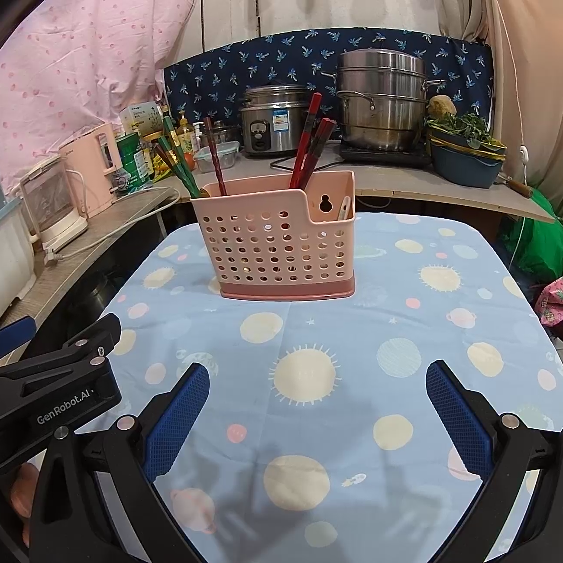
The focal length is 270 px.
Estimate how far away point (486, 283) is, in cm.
35.0
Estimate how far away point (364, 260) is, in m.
0.402
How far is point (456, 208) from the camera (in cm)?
60.2
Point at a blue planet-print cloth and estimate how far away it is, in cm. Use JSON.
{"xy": [317, 452], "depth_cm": 19.9}
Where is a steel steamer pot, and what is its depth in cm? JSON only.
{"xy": [382, 86], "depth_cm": 56.0}
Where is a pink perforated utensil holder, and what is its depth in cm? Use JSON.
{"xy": [276, 243], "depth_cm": 29.6}
